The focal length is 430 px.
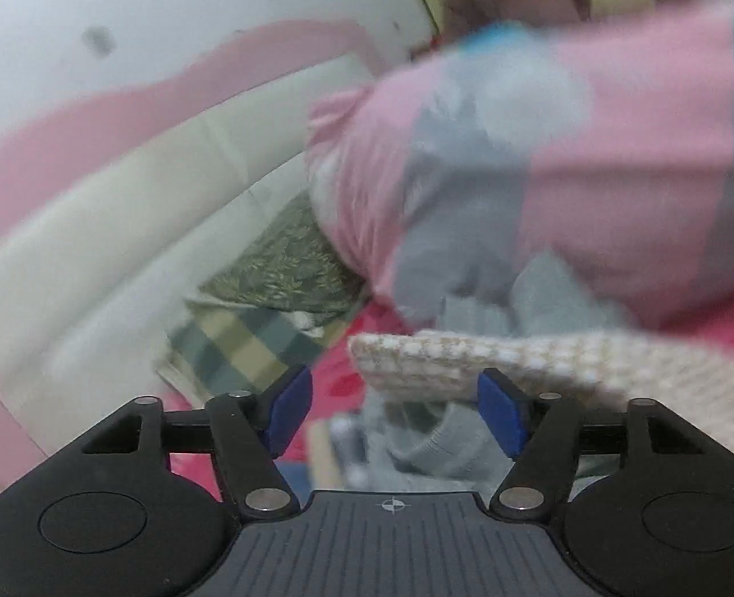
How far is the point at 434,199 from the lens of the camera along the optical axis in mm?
430

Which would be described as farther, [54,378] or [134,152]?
[134,152]

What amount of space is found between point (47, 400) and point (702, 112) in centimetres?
89.0

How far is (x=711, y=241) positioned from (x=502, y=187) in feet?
0.68

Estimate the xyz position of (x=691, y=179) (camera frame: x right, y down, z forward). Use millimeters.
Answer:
(271, -97, 275)

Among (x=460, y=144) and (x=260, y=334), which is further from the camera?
(x=260, y=334)

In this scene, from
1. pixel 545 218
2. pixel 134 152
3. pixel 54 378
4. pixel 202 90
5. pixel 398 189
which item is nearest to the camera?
pixel 545 218

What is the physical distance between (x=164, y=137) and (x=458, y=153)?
620 millimetres

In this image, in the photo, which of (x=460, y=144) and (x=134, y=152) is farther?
(x=134, y=152)

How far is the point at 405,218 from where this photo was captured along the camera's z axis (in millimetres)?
463

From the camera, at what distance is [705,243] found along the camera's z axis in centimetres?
29.2

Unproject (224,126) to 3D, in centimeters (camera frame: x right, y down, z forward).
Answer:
(-30.6, -35.9, 82.8)

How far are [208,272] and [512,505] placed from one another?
0.76 m

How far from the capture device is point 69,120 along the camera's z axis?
62.9 cm

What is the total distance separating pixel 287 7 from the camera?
1045mm

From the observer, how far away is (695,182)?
10.79 inches

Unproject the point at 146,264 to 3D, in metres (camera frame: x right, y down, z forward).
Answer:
(-0.389, -0.055, 0.689)

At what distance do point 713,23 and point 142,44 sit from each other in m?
1.02

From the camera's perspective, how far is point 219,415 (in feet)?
0.30

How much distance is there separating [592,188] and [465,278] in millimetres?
157

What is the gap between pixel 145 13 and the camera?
74.4 cm

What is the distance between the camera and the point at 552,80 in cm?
34.9

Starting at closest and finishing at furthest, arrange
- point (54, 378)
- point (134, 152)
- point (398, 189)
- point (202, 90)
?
point (398, 189)
point (54, 378)
point (134, 152)
point (202, 90)
